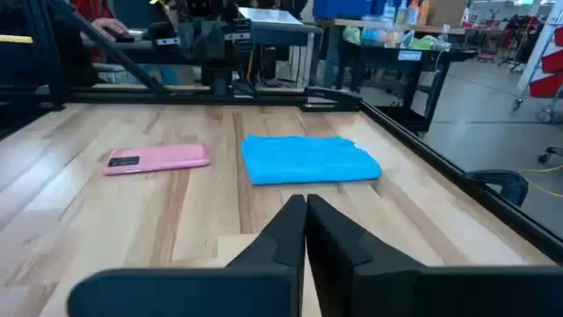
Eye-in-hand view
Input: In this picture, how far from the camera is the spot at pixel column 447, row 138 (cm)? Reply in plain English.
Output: Measured from the camera, the spot at pixel column 447, row 138 is 249.1 cm away.
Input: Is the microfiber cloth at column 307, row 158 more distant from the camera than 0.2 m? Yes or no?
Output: Yes
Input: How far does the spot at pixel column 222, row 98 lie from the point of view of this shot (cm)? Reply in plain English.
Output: Looking through the camera, the spot at pixel column 222, row 98 is about 70.2 cm away.
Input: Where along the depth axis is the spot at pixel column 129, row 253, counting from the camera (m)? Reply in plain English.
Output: The distance between the lens and the spot at pixel column 129, row 253 is 0.278 m.
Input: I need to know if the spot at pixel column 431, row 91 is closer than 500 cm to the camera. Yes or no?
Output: Yes
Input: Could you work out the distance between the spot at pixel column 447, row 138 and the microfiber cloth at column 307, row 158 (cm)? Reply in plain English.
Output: distance from the spot at pixel column 447, row 138 to the microfiber cloth at column 307, row 158 is roughly 248.4 cm
